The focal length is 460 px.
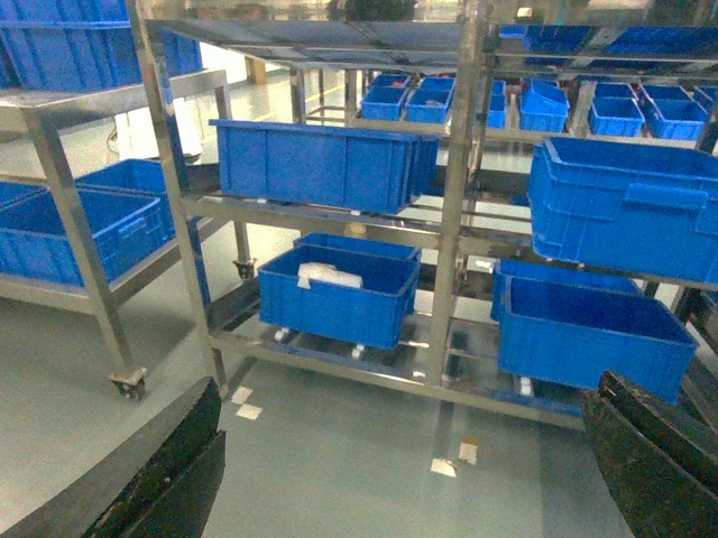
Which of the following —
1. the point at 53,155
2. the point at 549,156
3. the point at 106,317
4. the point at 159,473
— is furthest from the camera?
the point at 106,317

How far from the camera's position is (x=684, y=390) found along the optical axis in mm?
1192

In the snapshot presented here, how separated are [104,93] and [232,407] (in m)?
0.95

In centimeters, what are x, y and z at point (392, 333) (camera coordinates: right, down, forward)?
(6.0, 14.2, 122.8)

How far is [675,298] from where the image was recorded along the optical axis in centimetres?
150.1

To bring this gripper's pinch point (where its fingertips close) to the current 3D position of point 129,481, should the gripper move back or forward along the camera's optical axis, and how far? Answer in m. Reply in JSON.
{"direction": "back", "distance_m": 0.028}

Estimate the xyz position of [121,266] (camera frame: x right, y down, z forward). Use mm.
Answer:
(-729, -44, 1327)

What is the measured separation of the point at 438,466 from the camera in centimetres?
123.6

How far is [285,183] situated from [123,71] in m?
0.65

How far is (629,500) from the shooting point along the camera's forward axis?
8.7 centimetres

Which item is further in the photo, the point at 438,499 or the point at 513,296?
the point at 513,296

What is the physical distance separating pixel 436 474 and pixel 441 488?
4.0 cm

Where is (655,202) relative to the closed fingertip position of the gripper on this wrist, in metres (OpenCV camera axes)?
(0.415, -0.140, 0.567)

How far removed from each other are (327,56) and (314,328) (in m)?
0.75

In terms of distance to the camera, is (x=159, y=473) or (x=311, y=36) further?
(x=311, y=36)

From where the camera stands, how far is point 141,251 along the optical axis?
55.43 inches

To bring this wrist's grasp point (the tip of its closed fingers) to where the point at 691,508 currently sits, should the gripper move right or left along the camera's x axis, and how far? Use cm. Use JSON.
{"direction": "right", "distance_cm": 4.1}

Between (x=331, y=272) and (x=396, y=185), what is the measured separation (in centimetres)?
36.8

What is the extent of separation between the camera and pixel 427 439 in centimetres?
131.7

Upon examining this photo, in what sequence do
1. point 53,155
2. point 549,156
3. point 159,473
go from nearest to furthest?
1. point 159,473
2. point 549,156
3. point 53,155

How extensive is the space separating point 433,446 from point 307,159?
33.93 inches

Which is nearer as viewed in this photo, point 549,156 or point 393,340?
point 549,156

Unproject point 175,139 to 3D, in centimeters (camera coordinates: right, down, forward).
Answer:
(-43.9, -32.2, 102.1)

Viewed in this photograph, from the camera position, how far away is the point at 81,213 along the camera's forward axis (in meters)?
1.12

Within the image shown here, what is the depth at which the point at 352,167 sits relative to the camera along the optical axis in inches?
38.65

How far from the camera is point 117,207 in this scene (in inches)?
59.84

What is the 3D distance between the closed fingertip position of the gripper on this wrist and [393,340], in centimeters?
115.3
